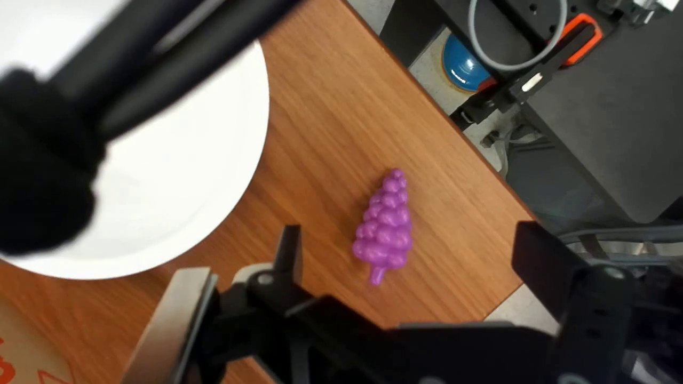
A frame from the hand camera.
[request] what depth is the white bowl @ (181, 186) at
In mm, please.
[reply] 282 mm
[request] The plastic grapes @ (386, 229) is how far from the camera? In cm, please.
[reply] 27.7 cm
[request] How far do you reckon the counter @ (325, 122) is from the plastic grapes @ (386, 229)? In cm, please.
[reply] 9.4 cm
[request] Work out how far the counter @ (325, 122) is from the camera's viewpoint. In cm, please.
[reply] 30.1 cm
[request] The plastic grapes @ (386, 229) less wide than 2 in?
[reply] Yes
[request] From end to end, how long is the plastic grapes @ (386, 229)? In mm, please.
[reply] 77 mm
